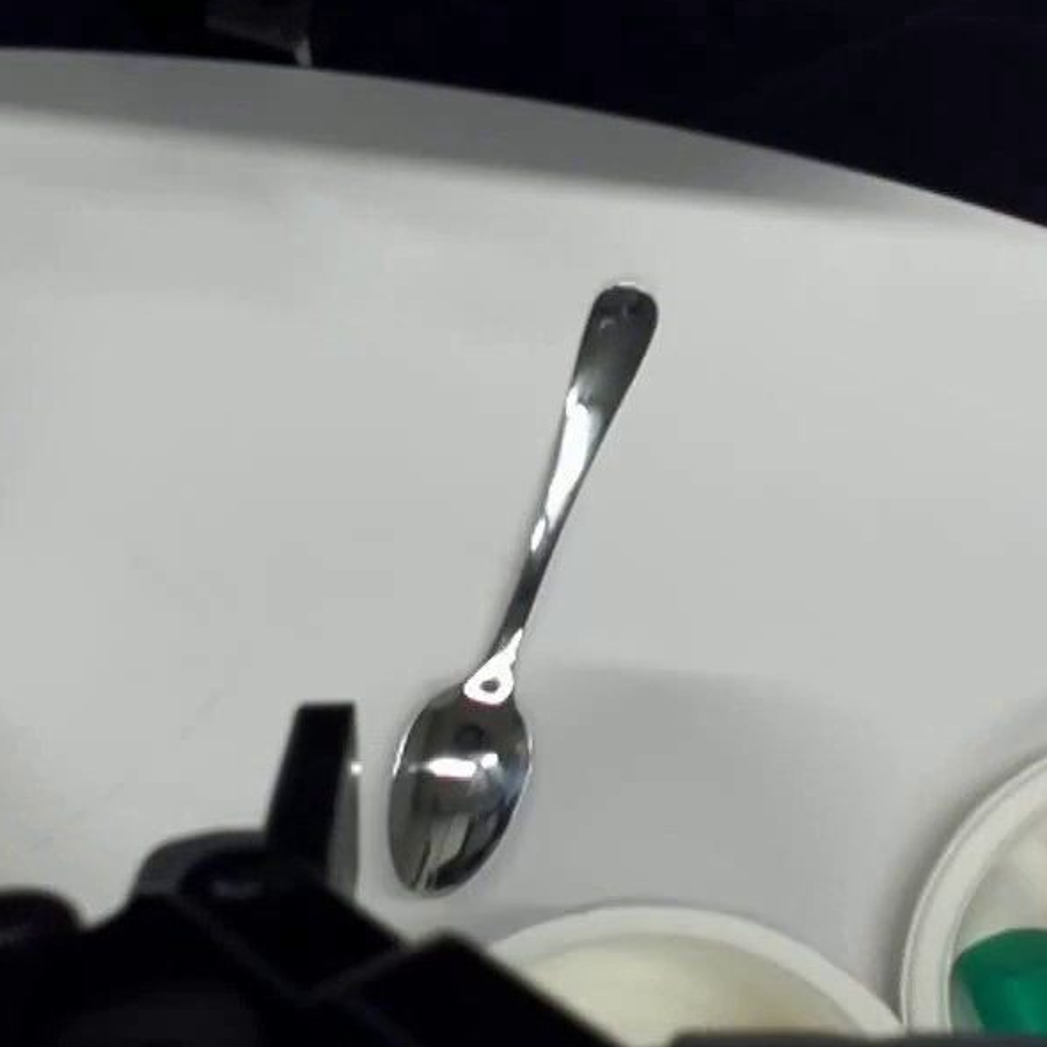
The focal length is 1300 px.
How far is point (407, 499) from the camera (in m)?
0.367
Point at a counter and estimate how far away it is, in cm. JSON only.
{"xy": [167, 350], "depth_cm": 36.2}
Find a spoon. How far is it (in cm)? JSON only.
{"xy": [531, 582], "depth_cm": 37.0}
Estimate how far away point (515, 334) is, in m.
0.364
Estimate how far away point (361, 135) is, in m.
0.359
